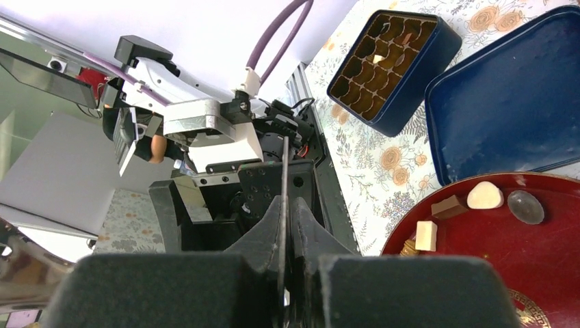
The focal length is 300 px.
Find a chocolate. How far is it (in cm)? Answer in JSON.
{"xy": [450, 208], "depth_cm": 34.6}
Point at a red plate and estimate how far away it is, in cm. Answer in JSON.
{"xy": [532, 252], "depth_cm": 28.6}
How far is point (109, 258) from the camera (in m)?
0.034
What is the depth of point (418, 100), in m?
0.459
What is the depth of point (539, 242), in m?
0.284
